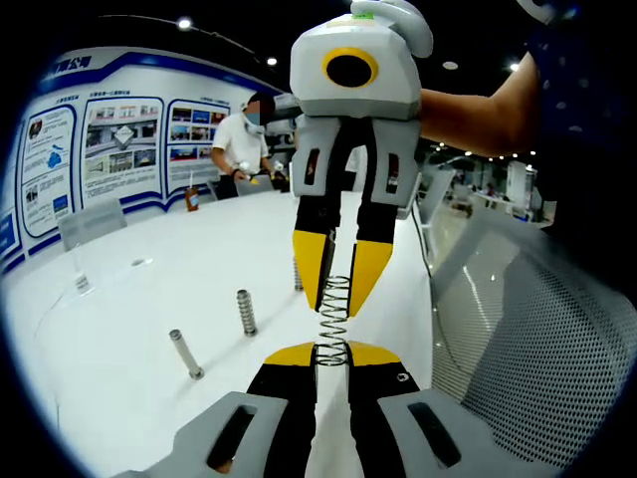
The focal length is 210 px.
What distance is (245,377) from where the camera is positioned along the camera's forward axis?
0.162 metres

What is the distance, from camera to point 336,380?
169 mm

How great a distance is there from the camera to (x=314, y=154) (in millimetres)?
126

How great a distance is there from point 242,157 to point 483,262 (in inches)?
60.38

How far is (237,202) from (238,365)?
1.078 metres

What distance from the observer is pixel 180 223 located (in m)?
0.685

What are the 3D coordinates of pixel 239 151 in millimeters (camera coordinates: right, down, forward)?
(-617, -671, 1324)

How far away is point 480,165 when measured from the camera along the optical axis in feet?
12.188

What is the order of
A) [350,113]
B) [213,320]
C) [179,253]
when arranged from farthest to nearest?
[179,253] > [213,320] > [350,113]

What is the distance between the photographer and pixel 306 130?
126mm

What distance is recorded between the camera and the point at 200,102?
5.589 feet

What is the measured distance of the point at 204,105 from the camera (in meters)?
1.772

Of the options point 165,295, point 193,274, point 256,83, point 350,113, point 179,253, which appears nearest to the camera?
point 350,113

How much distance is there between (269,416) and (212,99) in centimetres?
289.4

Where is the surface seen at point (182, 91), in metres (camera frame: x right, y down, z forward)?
(-1.551, -1.675, 1.425)

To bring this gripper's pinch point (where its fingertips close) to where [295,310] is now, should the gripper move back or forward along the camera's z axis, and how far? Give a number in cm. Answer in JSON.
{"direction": "forward", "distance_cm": 15.6}

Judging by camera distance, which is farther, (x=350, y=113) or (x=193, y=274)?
(x=193, y=274)

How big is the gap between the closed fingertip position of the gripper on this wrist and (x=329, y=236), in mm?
63

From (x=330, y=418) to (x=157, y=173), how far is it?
2.391 m

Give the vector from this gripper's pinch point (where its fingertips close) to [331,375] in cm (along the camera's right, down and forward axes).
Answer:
(0.3, 6.7, 5.9)

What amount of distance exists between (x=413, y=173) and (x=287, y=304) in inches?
9.34

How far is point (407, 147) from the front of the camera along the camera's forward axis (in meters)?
0.111

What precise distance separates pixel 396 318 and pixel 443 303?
101 mm

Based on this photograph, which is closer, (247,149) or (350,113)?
(350,113)

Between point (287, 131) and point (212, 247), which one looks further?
point (287, 131)

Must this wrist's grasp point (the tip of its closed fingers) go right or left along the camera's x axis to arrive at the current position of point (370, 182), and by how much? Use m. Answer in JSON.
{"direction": "right", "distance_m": 0.023}

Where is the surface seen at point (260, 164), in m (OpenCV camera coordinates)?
(-0.526, -0.651, 1.569)
